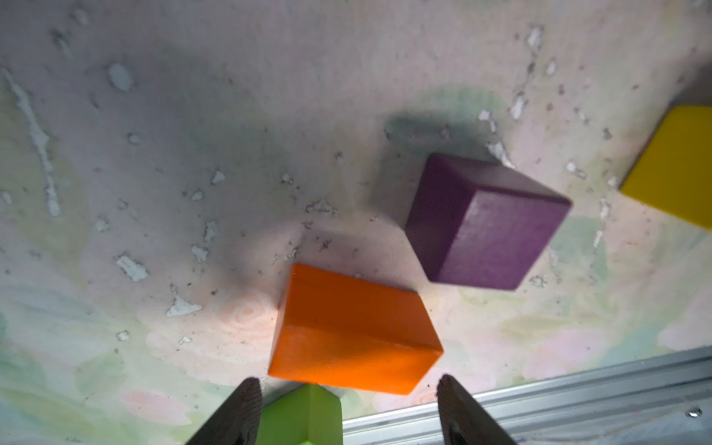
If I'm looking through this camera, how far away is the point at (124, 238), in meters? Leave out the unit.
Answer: 0.088
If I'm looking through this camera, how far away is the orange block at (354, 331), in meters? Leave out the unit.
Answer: 0.084
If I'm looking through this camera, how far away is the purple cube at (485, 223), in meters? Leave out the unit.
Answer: 0.063
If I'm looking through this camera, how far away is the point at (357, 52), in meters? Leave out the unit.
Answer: 0.065
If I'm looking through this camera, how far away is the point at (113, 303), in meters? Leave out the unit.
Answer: 0.103
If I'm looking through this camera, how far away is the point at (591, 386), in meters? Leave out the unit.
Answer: 0.172
